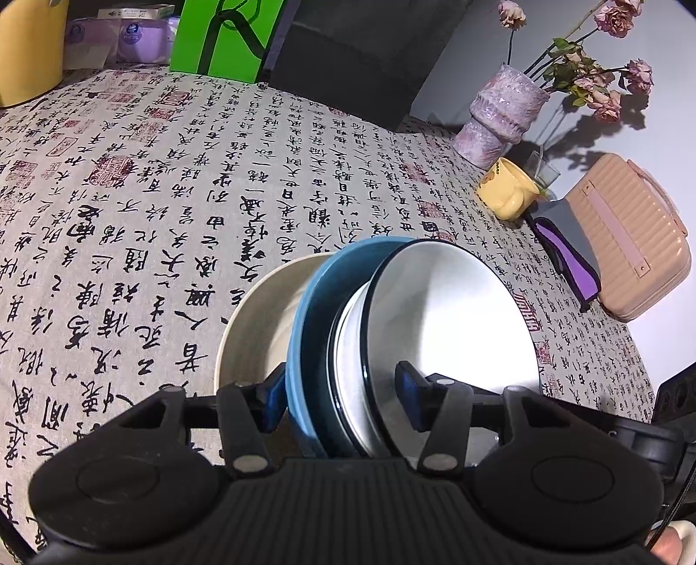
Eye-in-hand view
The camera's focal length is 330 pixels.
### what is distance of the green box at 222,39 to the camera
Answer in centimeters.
Around 40.9 cm

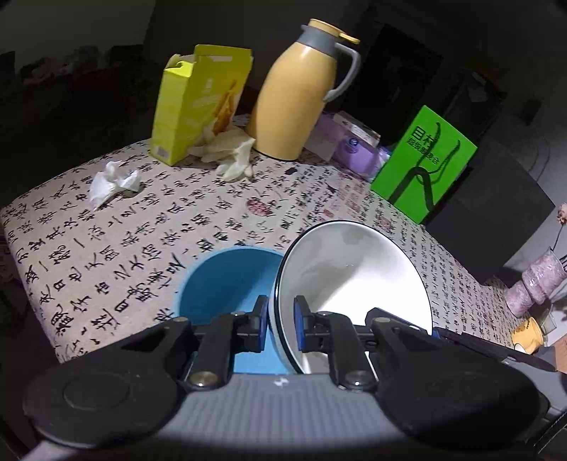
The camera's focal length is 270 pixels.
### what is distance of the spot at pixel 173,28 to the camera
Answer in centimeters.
Around 189.7 cm

